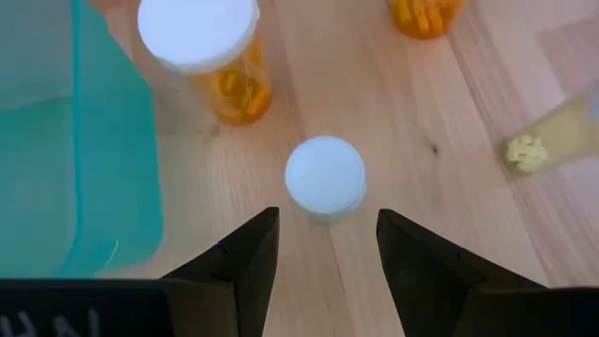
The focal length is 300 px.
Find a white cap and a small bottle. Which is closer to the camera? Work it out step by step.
White cap: pixel (197, 32), depth: about 11.4 cm
Small bottle: pixel (423, 17), depth: about 16.7 cm
Compare the depths: 11.4 < 16.7
Answer: white cap
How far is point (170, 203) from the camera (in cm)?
16.6
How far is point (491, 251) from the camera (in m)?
0.147
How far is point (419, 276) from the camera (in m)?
0.075
